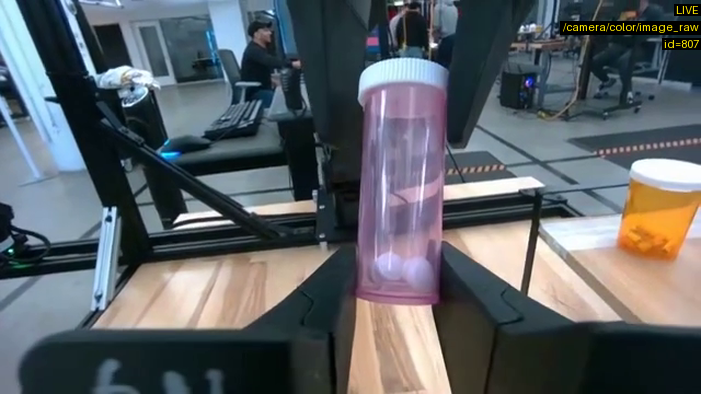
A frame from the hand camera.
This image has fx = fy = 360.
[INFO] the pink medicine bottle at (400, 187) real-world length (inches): 2.5
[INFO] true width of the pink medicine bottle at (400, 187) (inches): 0.9
